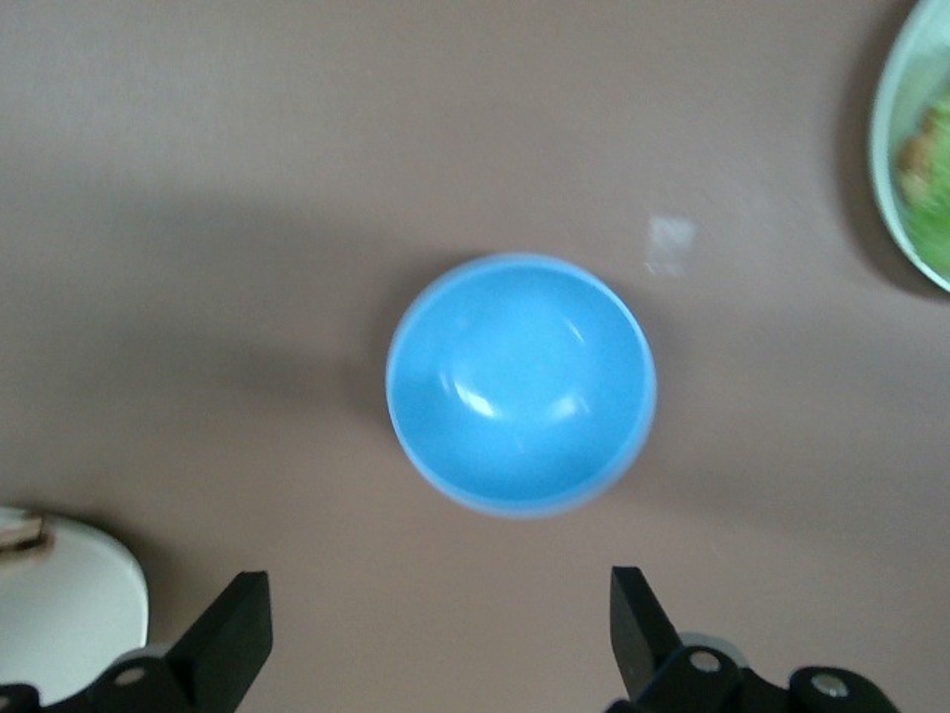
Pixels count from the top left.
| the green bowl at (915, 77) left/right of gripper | Right |
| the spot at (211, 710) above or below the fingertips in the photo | Below |
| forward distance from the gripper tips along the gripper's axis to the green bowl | 0.14 m |
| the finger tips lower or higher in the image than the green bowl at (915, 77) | Lower |
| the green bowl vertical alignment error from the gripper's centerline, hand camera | Up 0.19 m |
